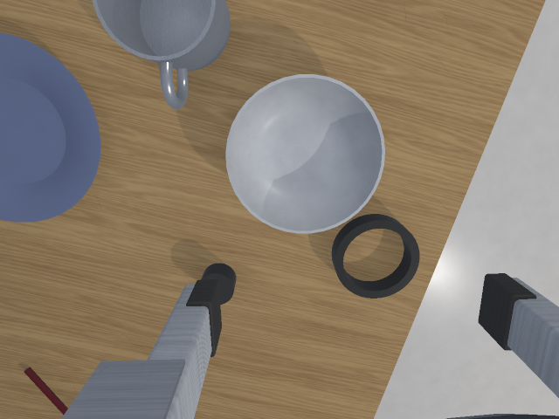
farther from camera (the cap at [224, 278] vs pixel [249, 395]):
Pixel [249, 395]
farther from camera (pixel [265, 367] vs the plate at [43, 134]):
Pixel [265, 367]
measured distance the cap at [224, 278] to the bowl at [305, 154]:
163 millimeters
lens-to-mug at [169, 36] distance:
354 millimeters
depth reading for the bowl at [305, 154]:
389 millimeters
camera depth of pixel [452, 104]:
380 millimeters
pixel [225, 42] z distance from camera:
353 millimeters
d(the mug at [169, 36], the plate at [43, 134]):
168 millimeters
